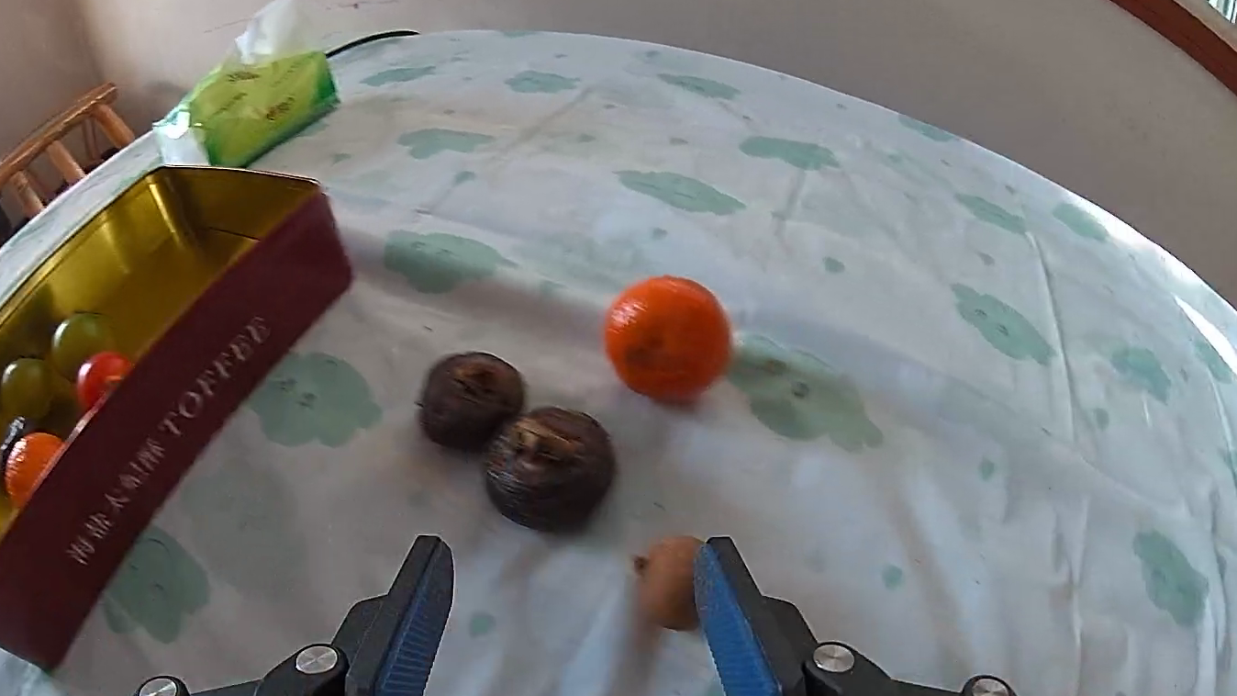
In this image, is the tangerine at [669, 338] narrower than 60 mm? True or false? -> True
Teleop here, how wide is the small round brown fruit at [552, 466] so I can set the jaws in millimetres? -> 38 mm
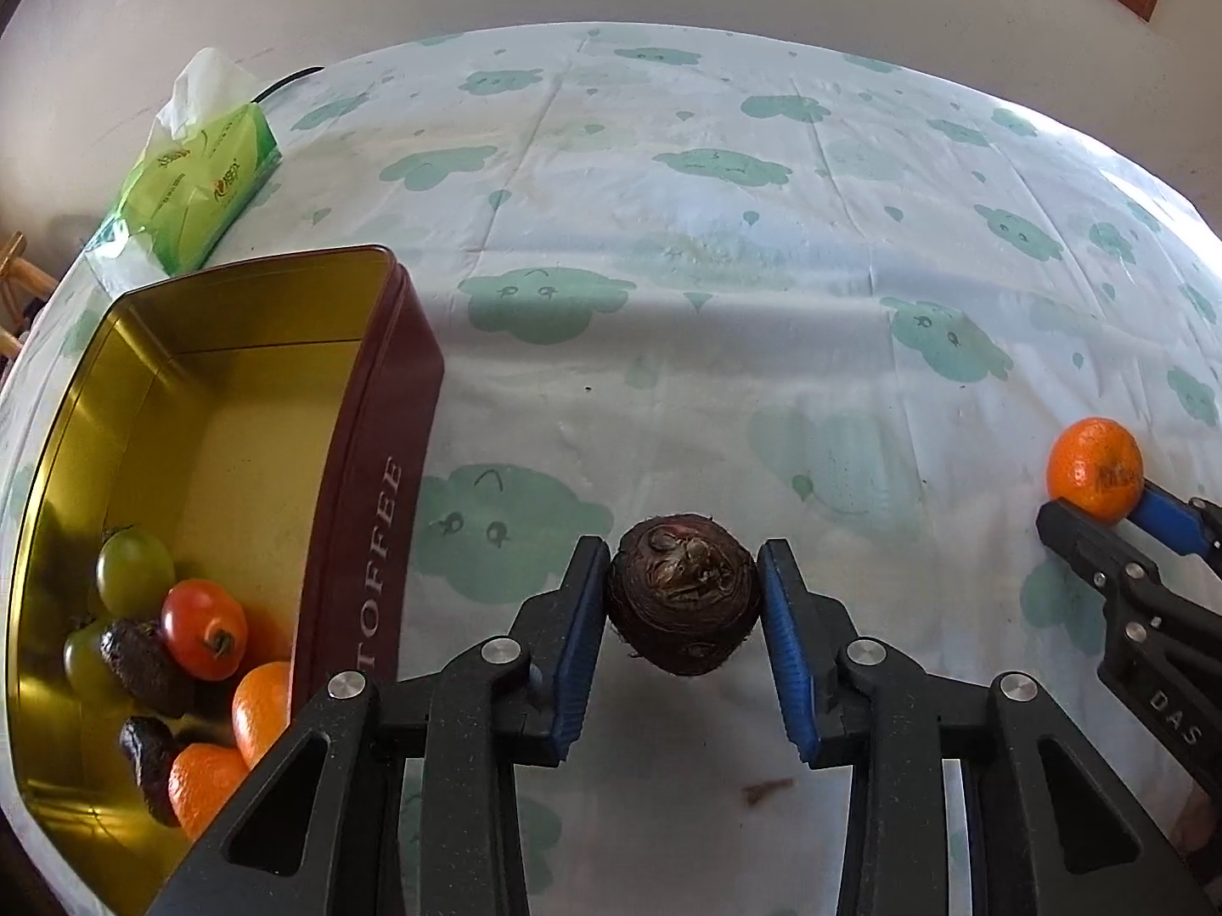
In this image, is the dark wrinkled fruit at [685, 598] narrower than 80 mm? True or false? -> True
